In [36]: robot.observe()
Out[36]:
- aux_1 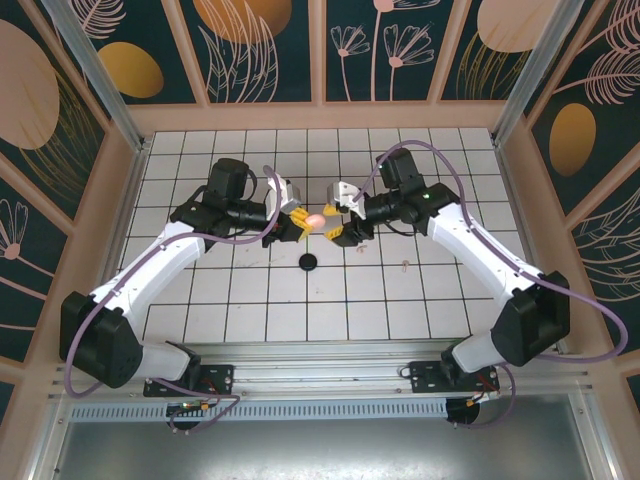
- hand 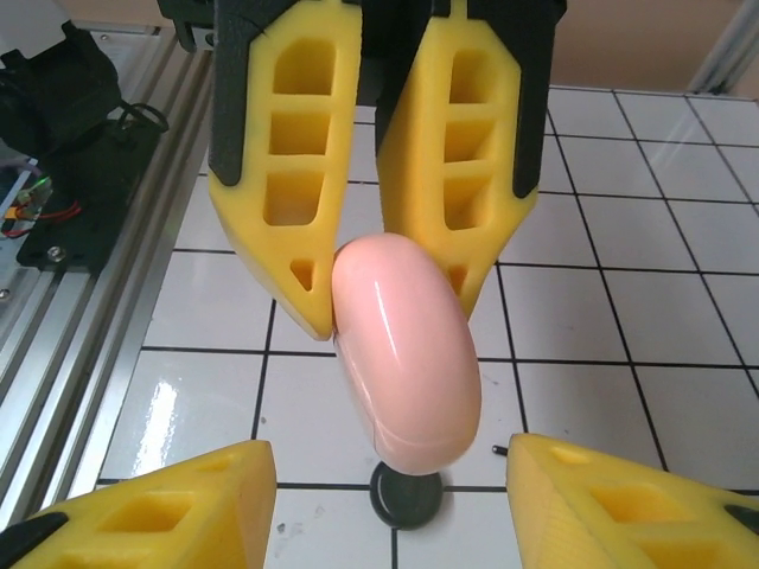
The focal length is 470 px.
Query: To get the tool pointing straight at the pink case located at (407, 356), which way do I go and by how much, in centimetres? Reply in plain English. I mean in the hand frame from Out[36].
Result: In the wrist camera view, aligning the jaws with the pink case located at (407, 356) takes a move of 0.2cm right and 3.0cm up.
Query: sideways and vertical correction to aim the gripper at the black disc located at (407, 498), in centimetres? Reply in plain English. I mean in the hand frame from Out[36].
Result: To face the black disc located at (407, 498) head-on, the hand should translate 1.6cm right and 18.3cm down.
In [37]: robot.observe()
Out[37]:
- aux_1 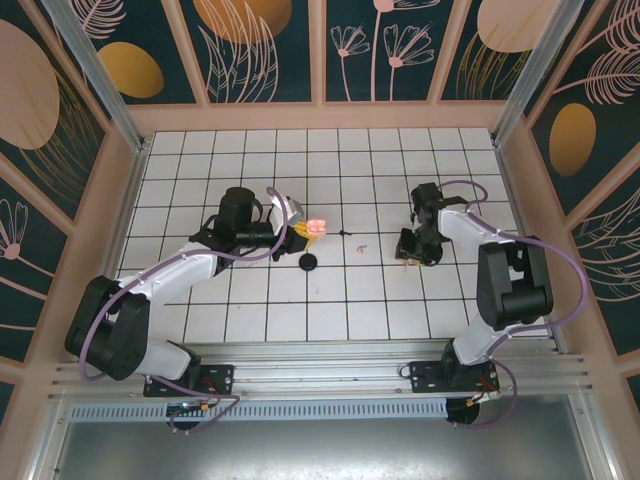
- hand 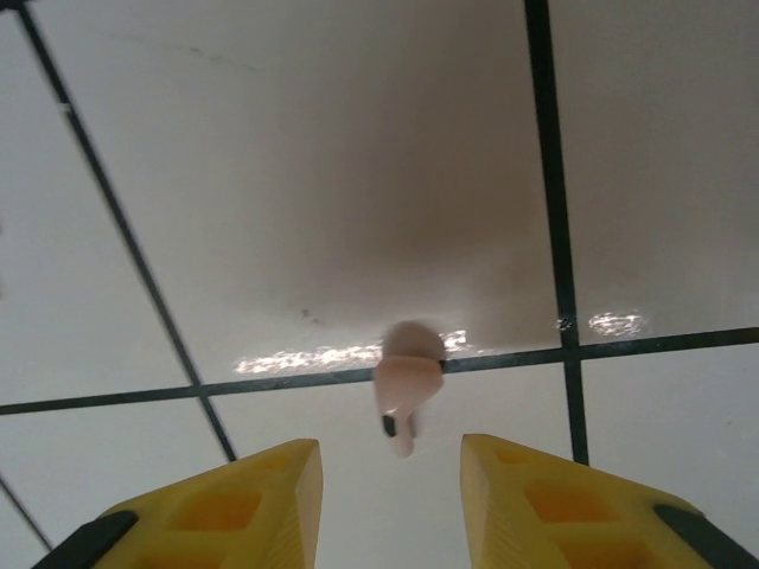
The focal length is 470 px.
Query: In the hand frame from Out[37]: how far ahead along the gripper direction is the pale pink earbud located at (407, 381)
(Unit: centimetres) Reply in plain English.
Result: For the fingertips to be even with the pale pink earbud located at (407, 381), the arm must advance 2.2cm.
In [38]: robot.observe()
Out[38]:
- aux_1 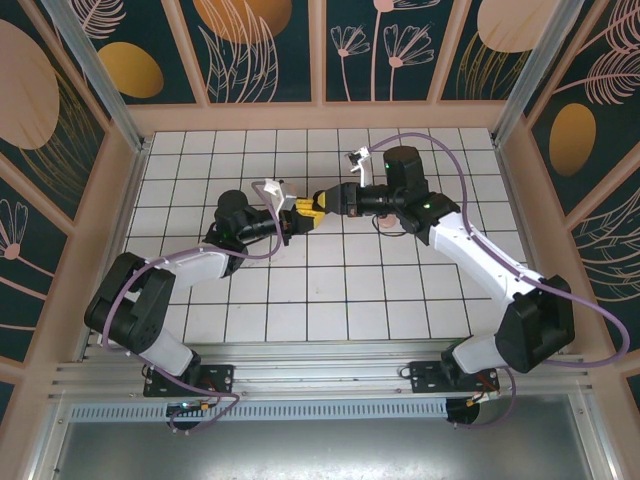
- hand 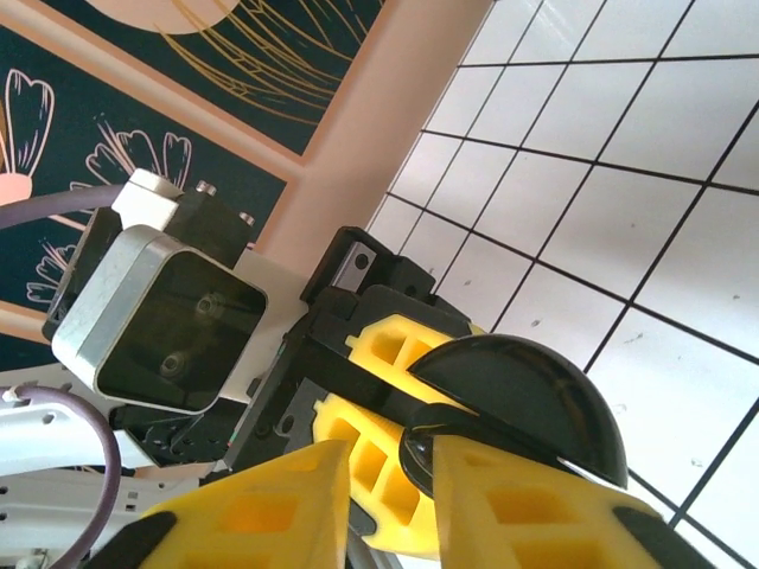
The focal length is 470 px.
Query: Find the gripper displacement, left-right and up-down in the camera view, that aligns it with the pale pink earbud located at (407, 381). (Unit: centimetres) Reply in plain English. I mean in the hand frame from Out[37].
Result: To center the pale pink earbud located at (407, 381) on the tool axis, the gripper moves 0.5cm right and 0.3cm up.
